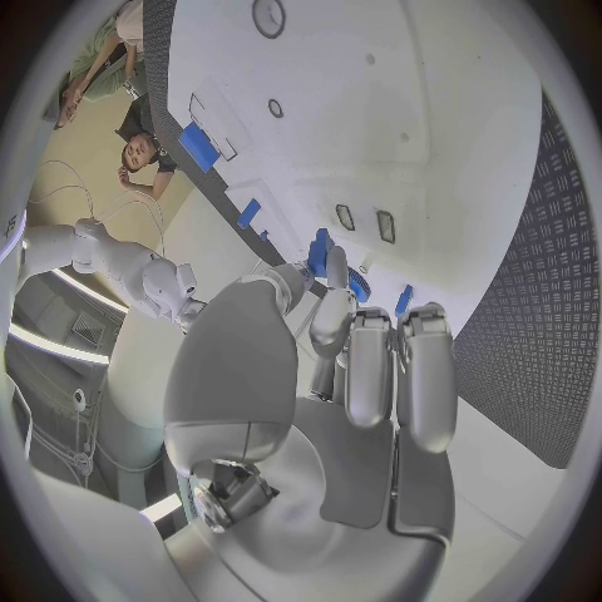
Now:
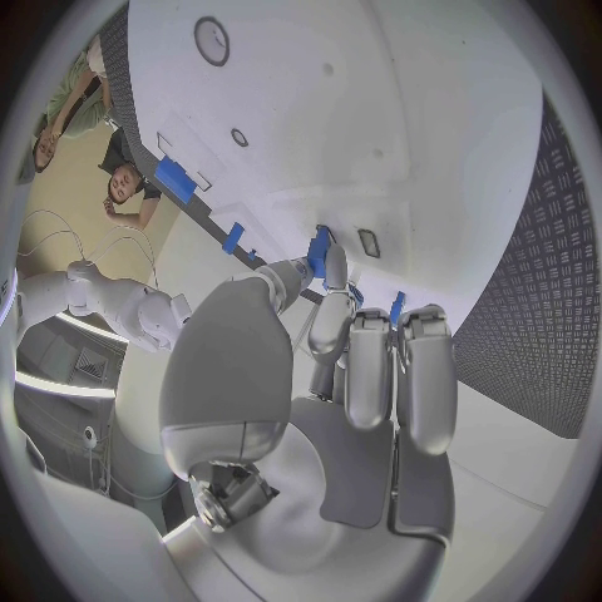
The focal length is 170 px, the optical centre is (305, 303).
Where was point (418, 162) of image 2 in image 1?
[437, 152]
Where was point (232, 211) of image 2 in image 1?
[251, 186]
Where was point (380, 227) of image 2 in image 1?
[399, 210]
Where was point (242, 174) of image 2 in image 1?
[269, 148]
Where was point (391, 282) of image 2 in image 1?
[401, 273]
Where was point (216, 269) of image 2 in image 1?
[223, 250]
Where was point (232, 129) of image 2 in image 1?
[270, 100]
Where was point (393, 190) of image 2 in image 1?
[413, 176]
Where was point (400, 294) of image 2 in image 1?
[408, 287]
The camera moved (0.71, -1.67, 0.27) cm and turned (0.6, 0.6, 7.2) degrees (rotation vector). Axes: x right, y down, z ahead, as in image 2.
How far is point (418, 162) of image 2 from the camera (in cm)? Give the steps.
Match in image 1: (437, 152)
Lens distortion: too large to triangulate
Depth by eye ≈ 5.1 cm
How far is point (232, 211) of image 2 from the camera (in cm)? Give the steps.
Match in image 1: (251, 186)
Lens distortion: too large to triangulate
Depth by eye ≈ 19.1 cm
